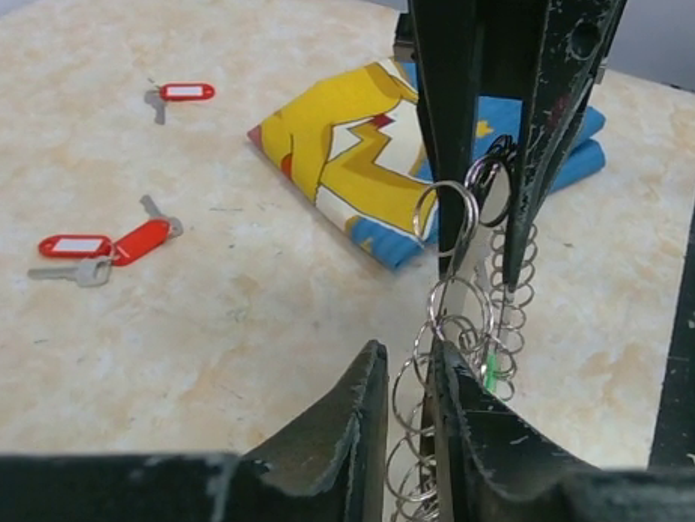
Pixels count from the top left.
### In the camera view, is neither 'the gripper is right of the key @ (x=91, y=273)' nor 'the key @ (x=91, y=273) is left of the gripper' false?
yes

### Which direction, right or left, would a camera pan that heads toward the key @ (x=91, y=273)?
left

